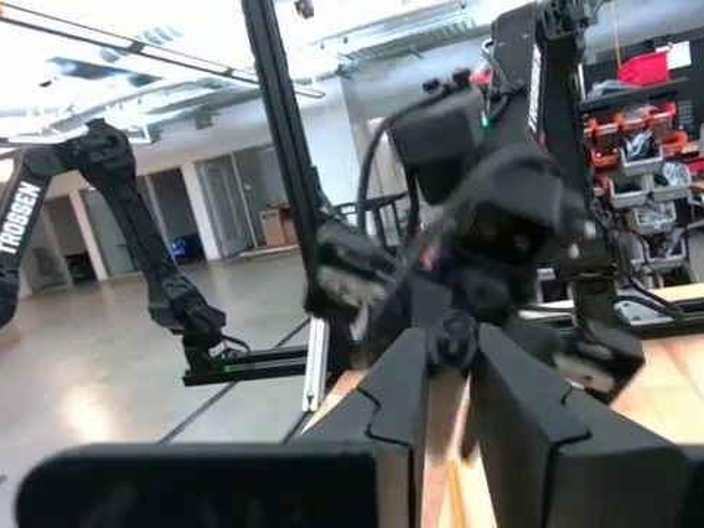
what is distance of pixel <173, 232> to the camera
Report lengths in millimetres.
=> 5647 mm
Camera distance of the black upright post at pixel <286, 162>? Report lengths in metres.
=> 0.652 m
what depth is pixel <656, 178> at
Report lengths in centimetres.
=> 185.2 cm
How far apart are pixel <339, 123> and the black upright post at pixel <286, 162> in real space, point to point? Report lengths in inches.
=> 188.2 in
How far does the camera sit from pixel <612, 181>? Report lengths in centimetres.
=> 193.2 cm
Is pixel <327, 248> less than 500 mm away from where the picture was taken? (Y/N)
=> Y
